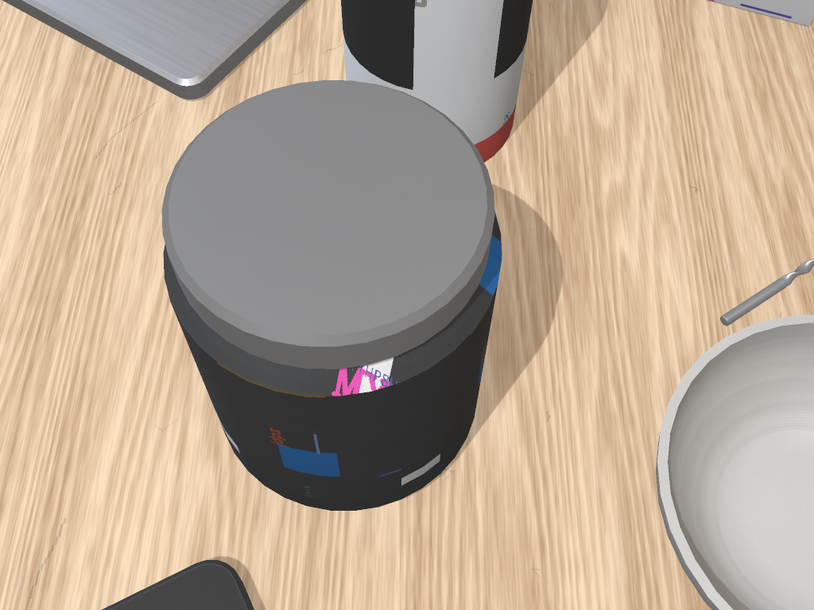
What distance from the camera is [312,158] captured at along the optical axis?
22.8 centimetres

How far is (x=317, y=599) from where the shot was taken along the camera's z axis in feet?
0.924

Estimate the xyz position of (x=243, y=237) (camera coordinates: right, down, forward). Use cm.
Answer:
(-3.8, -1.6, 21.6)

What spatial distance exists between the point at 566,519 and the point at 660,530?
3.0 cm

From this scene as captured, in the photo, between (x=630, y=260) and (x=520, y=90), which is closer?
(x=630, y=260)

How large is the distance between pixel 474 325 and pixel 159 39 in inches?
9.22

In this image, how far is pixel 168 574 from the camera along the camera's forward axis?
285 mm

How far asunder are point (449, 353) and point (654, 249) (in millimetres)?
156

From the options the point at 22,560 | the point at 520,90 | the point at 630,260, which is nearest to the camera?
the point at 22,560

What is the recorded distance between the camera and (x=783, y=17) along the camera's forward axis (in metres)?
0.413

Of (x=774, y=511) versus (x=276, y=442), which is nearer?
(x=276, y=442)

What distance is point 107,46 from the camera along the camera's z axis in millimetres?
389

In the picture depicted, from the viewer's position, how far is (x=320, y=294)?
20.8cm

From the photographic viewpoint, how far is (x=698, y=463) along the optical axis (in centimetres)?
29.5

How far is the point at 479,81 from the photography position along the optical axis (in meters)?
0.327

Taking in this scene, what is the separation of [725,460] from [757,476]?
0.011 meters

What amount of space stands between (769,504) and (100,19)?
327mm

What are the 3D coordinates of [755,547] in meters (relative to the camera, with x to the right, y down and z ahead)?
(0.109, 0.076, 0.287)

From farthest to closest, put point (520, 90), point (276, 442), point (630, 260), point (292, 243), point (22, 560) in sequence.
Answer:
point (520, 90) → point (630, 260) → point (22, 560) → point (276, 442) → point (292, 243)

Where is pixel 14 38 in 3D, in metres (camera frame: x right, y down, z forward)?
(-0.173, -0.118, 0.405)

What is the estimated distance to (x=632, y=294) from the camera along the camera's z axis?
0.339 m

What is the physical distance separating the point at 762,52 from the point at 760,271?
4.63 inches
